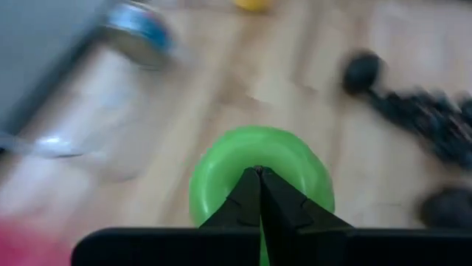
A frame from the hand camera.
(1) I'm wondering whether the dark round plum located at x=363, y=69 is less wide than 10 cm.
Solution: Yep
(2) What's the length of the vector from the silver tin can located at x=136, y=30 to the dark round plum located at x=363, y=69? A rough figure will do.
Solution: About 29 cm
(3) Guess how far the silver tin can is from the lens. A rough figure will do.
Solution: About 29 cm
